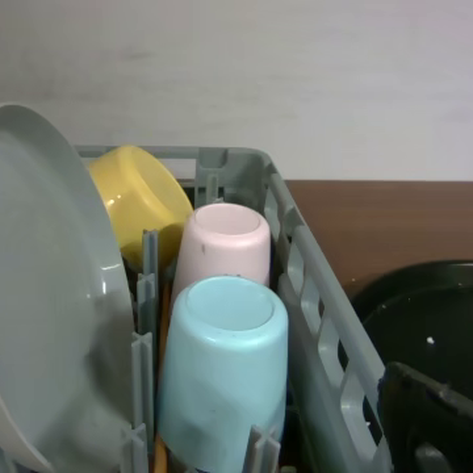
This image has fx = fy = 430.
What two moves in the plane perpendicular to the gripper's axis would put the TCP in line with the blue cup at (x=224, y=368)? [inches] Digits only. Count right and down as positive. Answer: +0.9, +2.7
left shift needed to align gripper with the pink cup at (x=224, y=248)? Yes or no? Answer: No.
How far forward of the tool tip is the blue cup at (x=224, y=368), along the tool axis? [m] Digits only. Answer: 0.079
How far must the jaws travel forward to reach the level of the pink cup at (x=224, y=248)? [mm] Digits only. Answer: 167
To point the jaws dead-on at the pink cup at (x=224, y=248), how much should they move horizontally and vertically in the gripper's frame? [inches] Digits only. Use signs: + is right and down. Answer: +1.2, +2.1
